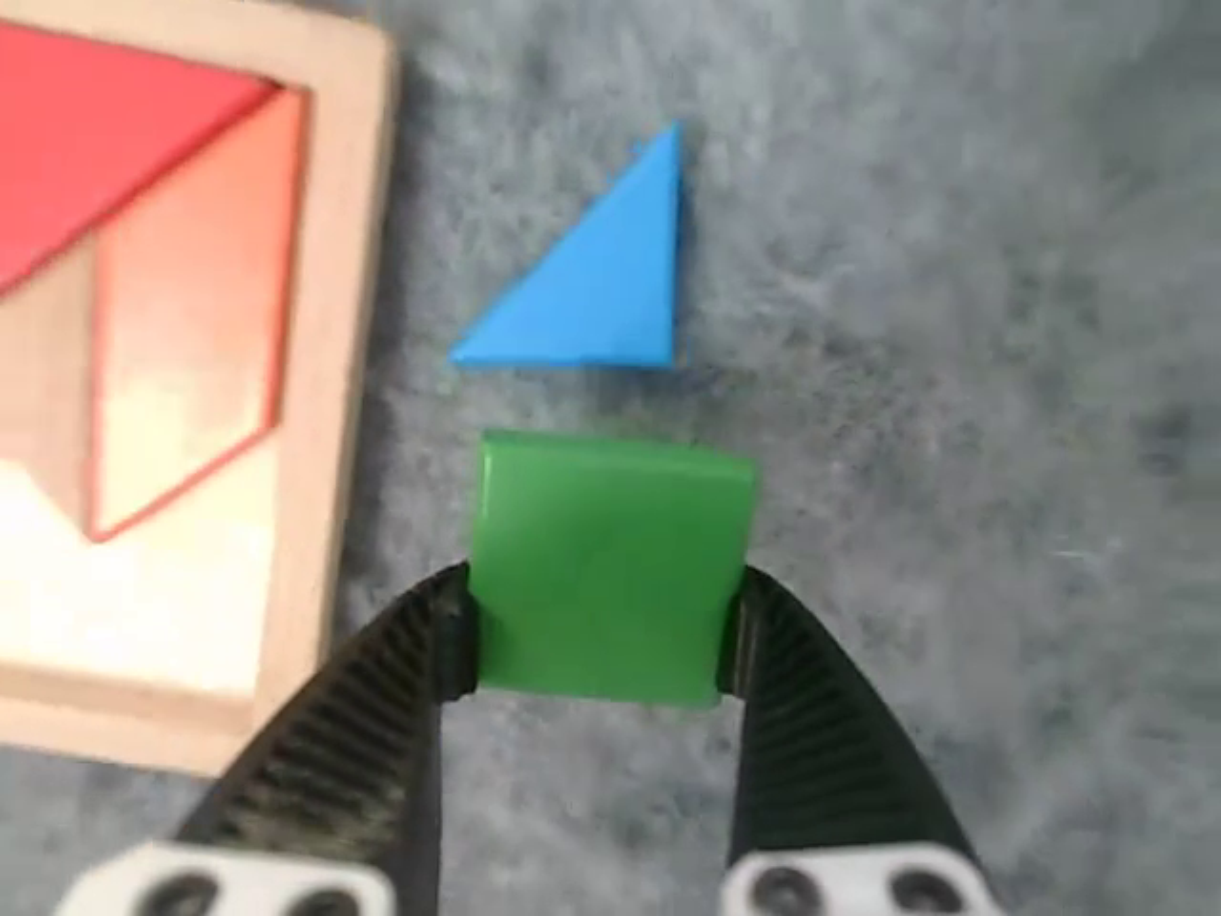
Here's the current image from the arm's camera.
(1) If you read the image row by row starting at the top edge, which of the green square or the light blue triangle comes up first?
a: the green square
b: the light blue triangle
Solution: b
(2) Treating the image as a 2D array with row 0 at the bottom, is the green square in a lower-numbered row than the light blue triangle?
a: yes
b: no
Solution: a
